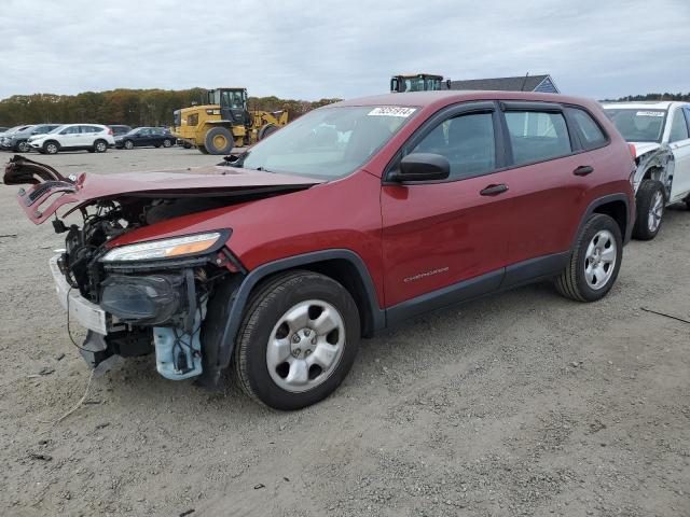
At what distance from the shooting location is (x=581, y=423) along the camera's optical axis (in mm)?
2896

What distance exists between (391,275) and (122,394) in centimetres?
176

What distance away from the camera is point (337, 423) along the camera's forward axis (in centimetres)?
292

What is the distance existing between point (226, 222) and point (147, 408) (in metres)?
1.23

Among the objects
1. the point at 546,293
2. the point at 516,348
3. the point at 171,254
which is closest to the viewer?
the point at 171,254

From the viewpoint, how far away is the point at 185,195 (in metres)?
2.72

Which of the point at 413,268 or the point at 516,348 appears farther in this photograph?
the point at 516,348

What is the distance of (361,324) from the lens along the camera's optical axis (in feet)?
10.6

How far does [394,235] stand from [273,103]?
54.1 m

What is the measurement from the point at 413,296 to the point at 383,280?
11.6 inches

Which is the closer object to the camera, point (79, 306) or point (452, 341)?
point (79, 306)

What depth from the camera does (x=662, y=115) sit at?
751cm

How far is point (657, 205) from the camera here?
22.8ft

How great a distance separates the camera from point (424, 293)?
337cm

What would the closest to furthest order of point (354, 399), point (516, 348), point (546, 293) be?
point (354, 399) < point (516, 348) < point (546, 293)

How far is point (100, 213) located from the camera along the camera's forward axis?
10.7 ft

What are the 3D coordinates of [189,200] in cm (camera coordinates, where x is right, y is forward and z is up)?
(-89, 307, 33)

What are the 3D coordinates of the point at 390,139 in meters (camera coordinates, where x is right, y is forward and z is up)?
(0.28, 3.27, 0.73)

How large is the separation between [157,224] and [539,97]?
312cm

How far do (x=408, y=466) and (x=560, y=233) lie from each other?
7.85ft

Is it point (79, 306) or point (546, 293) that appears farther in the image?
point (546, 293)

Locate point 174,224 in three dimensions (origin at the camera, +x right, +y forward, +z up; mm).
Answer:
(-866, 2721, 172)

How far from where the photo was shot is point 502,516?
225cm
